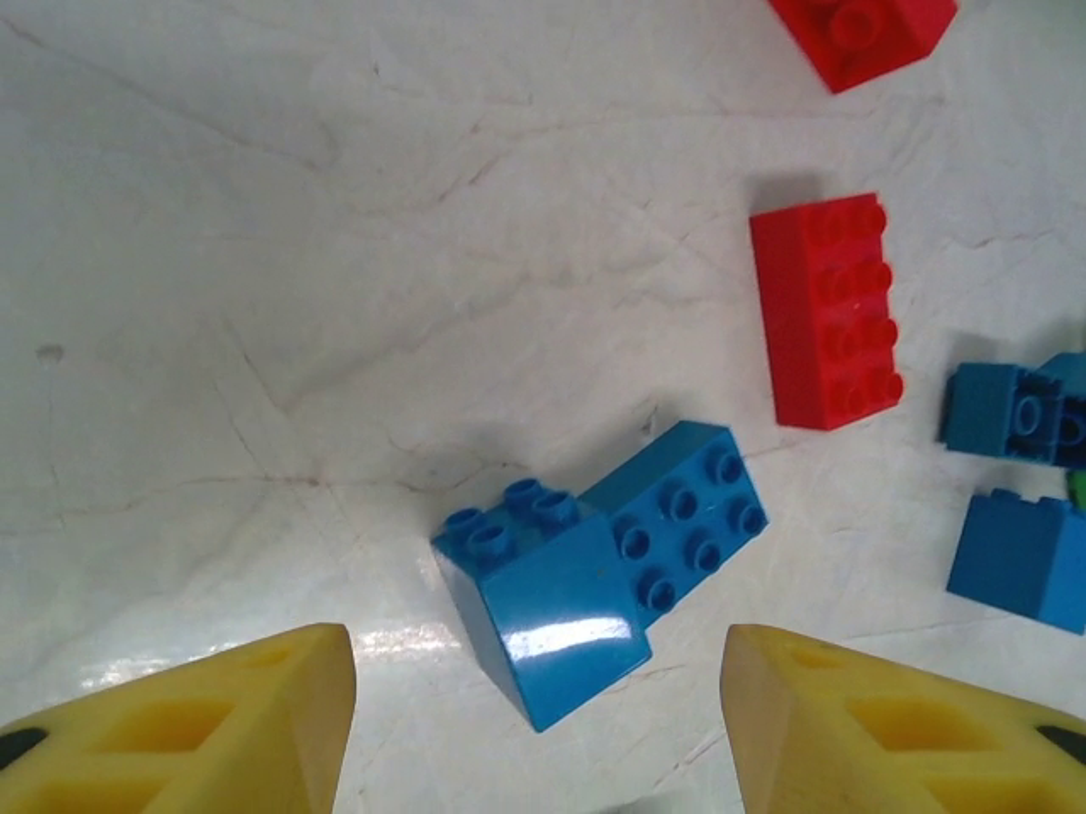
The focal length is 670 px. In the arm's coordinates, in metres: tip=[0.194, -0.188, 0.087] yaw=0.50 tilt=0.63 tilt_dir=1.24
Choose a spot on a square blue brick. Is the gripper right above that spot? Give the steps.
Square blue brick: at (533, 575)
Where the gripper would land: (394, 550)
Offset right in the image ≈ 0.020 m
Offset up in the image ≈ -0.001 m
Image right, in the arm's axes = (cos(yaw), sin(yaw)) = (cos(0.50), sin(0.50)) = (0.878, 0.479)
Image up, in the arm's axes = (-sin(yaw), cos(yaw)) = (-0.479, 0.878)
Move = offset right × image right + offset up × image up = 0.020 × (0.878, 0.479) + (-0.001) × (-0.479, 0.878) = (0.018, 0.009) m
New position = tip + move = (0.194, -0.188) + (0.018, 0.009) = (0.212, -0.179) m
Length of the move = √(0.018² + 0.009²) = 0.02012 m
Lined up (within 0.02 m)? 0.02012 ≥ 0.02, so no
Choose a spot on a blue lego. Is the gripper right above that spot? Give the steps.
Blue lego: at (1020, 563)
Where the gripper would land: (394, 550)
Offset right in the image ≈ 0.213 m
Offset up in the image ≈ -0.027 m
Image right, in the arm's axes = (cos(yaw), sin(yaw)) = (cos(0.50), sin(0.50)) = (0.878, 0.479)
Image up, in the arm's axes = (-sin(yaw), cos(yaw)) = (-0.479, 0.878)
Move = offset right × image right + offset up × image up = 0.213 × (0.878, 0.479) + (-0.027) × (-0.479, 0.878) = (0.200, 0.078) m
New position = tip + move = (0.194, -0.188) + (0.200, 0.078) = (0.394, -0.110) m
Length of the move = √(0.200² + 0.078²) = 0.215 m
Lined up (within 0.02 m)? 0.215 ≥ 0.02, so no
